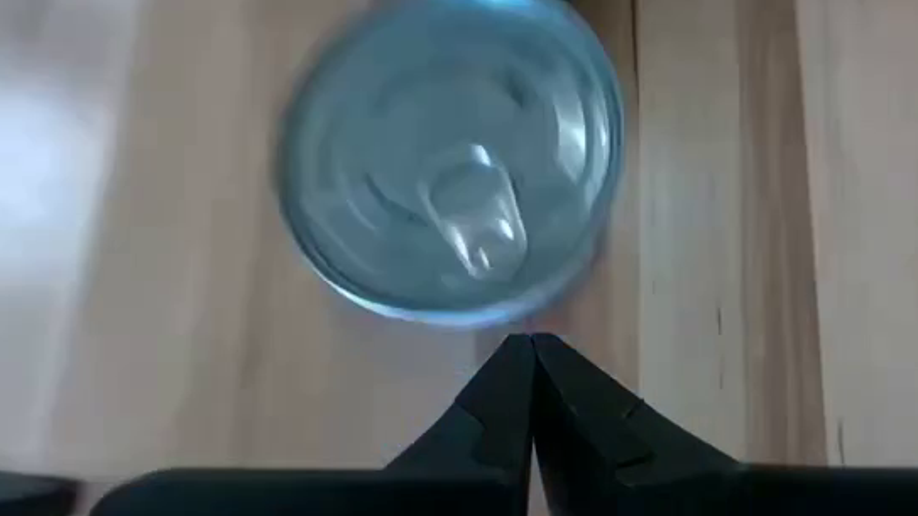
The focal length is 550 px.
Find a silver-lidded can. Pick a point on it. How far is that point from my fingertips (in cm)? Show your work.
Where the fingertips would meet: pixel (535, 361), depth ≈ 11.0 cm
Silver-lidded can: pixel (453, 139), depth ≈ 13.8 cm
Forward = object depth - fingertip depth = 13.8 - 11.0 = 2.8 cm
Right of the fingertips ≈ -1.8 cm
Down from the fingertips ≈ -5.1 cm
Straight-line distance = √(forward² + right² + down²) = √(2.8² + (-1.8)² + (-5.1)²) = 6.1 cm
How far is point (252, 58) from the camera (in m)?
0.18
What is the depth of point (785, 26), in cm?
15.3
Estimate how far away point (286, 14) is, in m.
0.18
